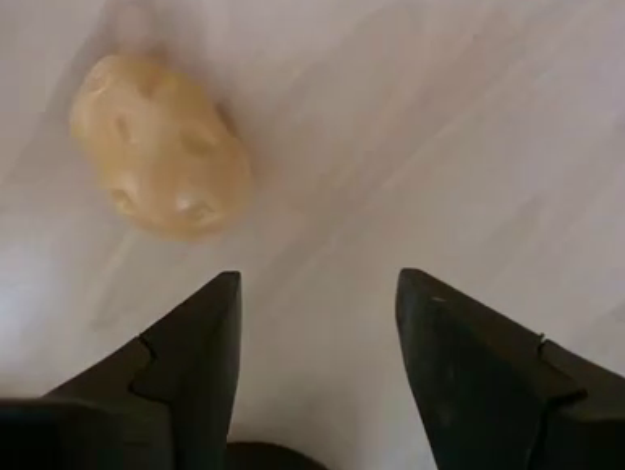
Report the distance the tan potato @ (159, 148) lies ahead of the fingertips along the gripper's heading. ~3.9 centimetres
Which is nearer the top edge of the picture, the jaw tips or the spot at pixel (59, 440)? The jaw tips
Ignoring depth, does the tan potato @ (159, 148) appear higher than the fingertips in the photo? Yes
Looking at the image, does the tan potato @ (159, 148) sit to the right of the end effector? No
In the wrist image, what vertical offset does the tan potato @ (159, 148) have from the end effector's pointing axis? Up: 2.1 centimetres
